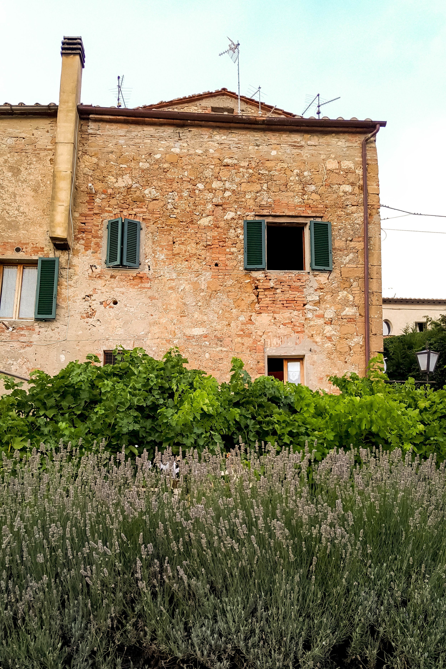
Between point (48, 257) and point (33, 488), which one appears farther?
point (48, 257)

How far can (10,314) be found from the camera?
368 inches

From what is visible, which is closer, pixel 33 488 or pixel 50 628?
pixel 50 628

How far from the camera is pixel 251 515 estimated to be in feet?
8.77

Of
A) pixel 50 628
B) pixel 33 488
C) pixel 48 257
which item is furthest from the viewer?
pixel 48 257

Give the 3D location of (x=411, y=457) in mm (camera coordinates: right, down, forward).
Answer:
(1446, 945, 3844)

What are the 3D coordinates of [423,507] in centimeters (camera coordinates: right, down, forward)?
(114, 98, 283)

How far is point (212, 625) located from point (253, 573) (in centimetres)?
29

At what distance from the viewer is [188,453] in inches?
148

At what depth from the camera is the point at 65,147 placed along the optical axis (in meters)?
9.18

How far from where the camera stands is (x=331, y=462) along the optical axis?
3414 mm

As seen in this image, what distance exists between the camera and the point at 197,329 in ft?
30.7

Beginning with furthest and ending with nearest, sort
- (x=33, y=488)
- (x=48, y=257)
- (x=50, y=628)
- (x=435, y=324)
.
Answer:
(x=435, y=324) → (x=48, y=257) → (x=33, y=488) → (x=50, y=628)

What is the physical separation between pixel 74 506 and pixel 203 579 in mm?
875

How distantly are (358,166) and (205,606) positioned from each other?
9.52 metres

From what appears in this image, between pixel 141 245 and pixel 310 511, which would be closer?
pixel 310 511

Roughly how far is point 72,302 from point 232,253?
3131mm

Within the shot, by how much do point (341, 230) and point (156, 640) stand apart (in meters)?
8.80

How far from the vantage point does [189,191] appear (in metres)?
9.69

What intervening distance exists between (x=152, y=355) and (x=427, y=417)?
5.61 meters

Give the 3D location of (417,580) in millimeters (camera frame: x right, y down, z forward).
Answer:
(966, 1224, 2490)

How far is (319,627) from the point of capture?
7.25ft

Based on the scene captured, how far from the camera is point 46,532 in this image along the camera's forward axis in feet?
8.86
